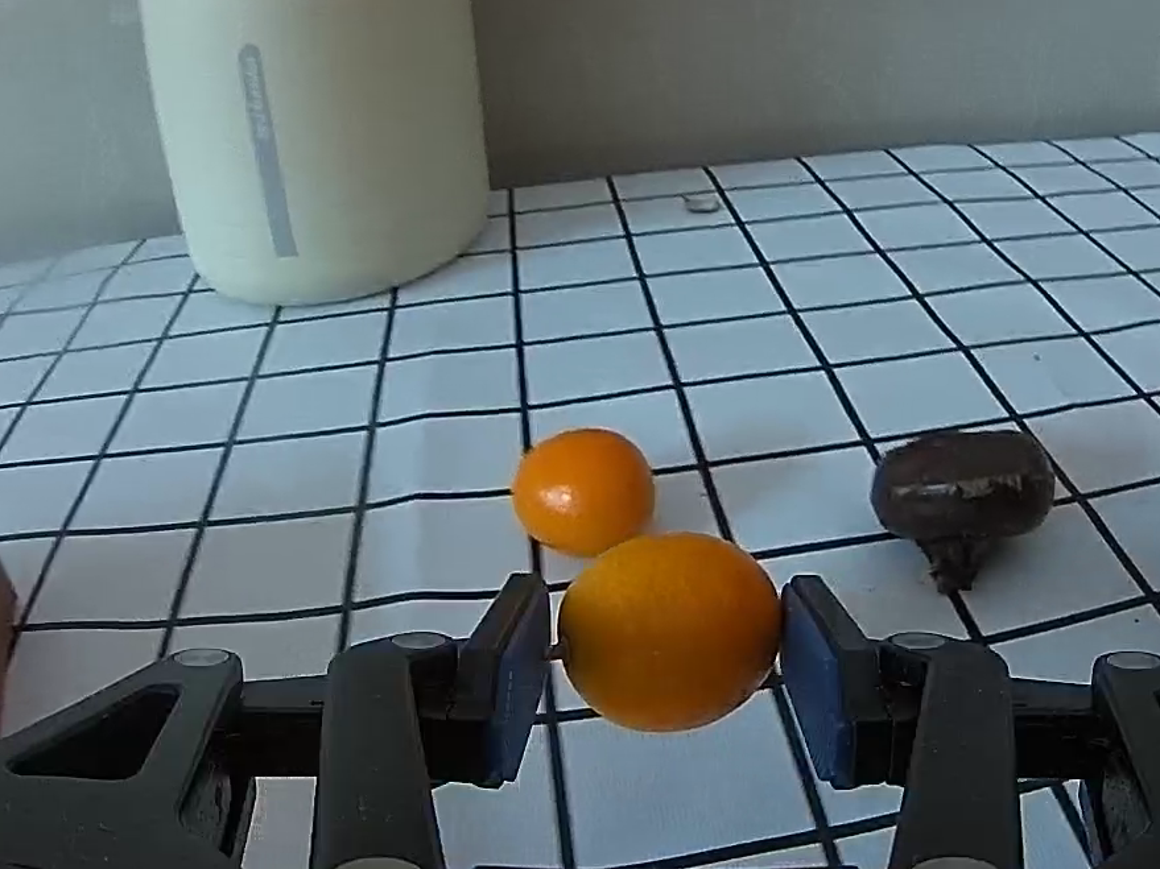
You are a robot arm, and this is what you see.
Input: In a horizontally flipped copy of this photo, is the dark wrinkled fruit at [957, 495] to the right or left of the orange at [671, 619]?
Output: left
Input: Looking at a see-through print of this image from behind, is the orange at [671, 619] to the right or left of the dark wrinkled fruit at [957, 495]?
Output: right
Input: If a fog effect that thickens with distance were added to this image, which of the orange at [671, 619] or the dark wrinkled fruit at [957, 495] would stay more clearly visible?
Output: the orange
